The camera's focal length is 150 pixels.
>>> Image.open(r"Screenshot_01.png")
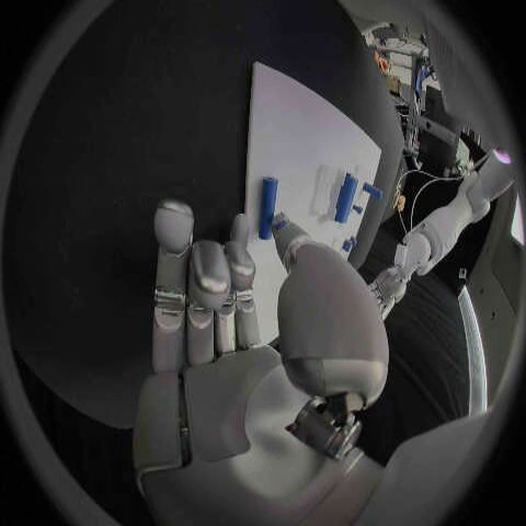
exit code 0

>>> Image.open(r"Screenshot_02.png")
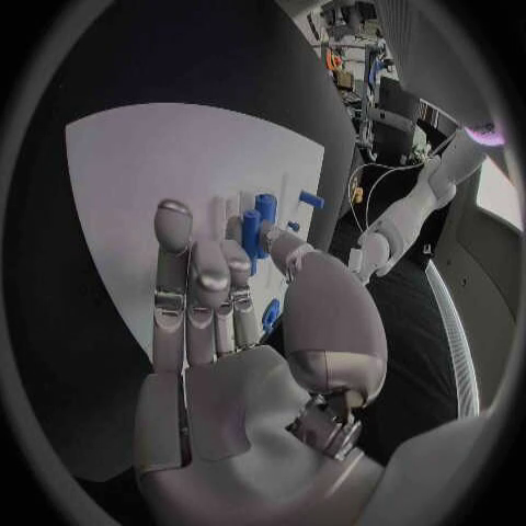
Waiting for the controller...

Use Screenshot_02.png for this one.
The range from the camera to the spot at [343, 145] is 38.2 cm.
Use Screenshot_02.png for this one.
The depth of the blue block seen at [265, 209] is 15.3 cm.
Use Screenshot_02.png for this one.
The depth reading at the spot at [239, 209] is 16.4 cm.
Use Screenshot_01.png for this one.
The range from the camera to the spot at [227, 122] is 9.4 cm.
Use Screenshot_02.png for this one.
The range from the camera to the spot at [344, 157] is 42.8 cm.
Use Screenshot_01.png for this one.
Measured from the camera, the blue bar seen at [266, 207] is 13.0 cm away.
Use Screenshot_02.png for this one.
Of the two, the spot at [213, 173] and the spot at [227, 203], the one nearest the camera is the spot at [213, 173].
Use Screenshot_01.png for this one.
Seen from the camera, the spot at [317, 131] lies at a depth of 13.9 cm.
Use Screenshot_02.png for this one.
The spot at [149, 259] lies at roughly 10.6 cm from the camera.
